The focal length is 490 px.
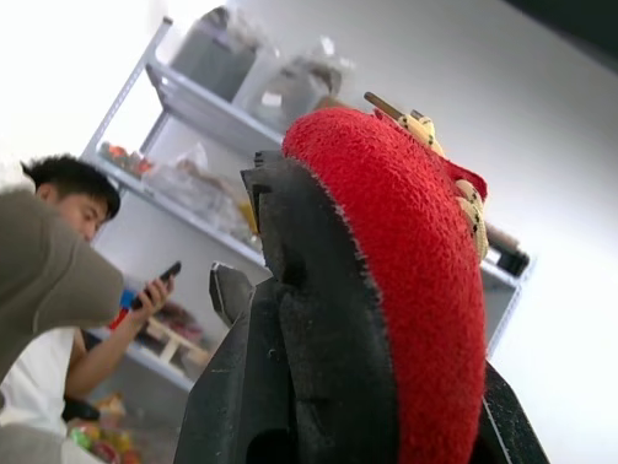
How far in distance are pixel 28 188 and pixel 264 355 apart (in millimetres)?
186

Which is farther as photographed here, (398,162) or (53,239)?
(53,239)

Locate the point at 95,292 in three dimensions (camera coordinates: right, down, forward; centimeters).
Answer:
(-9.6, 2.7, 21.3)

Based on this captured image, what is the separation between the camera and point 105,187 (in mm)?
1148

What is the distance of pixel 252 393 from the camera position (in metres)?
0.060

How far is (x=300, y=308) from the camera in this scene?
6.3 centimetres

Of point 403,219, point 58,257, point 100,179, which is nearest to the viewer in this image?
point 403,219

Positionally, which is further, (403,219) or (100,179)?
(100,179)

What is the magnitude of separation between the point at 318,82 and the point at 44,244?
1.566 m

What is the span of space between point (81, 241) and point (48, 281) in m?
0.027

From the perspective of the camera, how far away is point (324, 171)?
0.216ft

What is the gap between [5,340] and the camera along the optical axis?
0.186m

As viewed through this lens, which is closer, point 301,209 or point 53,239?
point 301,209

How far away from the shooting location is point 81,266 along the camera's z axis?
0.207 metres

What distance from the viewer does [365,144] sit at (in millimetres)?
65

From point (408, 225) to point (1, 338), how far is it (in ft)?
0.624

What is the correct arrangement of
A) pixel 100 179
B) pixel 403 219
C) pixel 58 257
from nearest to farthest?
pixel 403 219, pixel 58 257, pixel 100 179

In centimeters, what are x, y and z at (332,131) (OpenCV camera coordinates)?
(0.3, -1.4, 7.0)

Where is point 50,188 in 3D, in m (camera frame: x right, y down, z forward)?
(-0.585, -0.099, 1.070)

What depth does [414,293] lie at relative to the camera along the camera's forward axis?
5.6 centimetres

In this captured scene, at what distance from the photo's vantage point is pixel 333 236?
0.061 metres

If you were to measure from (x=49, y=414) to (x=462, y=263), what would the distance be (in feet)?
3.643

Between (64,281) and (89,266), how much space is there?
1.4 centimetres
